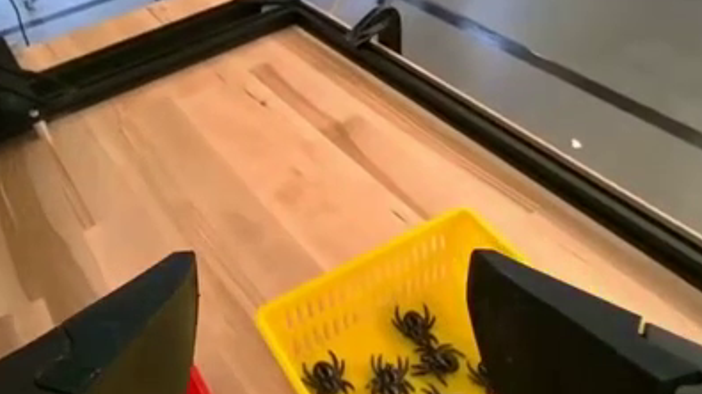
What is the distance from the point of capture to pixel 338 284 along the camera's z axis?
0.34 metres

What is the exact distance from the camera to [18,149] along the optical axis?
52.4cm

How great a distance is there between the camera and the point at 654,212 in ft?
1.40

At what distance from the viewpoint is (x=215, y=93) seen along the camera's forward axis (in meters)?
0.58

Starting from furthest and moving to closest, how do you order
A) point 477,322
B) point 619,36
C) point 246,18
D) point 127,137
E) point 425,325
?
point 619,36
point 246,18
point 127,137
point 425,325
point 477,322

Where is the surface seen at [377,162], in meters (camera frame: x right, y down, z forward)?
(0.021, -0.030, 0.497)

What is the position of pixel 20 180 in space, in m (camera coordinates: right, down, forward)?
(-0.300, -0.015, 0.492)

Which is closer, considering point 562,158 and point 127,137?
point 562,158

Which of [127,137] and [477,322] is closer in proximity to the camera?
[477,322]

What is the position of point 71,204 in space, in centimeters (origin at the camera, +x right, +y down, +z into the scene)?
(-23.8, 0.7, 46.8)

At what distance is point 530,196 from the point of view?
462 millimetres

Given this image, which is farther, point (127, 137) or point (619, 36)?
point (619, 36)

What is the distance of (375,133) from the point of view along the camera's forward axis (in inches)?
20.59

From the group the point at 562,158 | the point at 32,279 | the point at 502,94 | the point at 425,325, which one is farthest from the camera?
the point at 502,94

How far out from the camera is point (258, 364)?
1.185ft

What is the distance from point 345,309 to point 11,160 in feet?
1.20

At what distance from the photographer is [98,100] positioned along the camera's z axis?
22.70 inches

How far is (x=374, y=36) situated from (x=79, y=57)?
32.5 centimetres

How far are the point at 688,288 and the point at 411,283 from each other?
17.9cm

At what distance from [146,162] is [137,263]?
121mm

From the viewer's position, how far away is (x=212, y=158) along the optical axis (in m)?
0.51

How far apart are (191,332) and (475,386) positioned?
284mm

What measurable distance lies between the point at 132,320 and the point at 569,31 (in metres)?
2.51
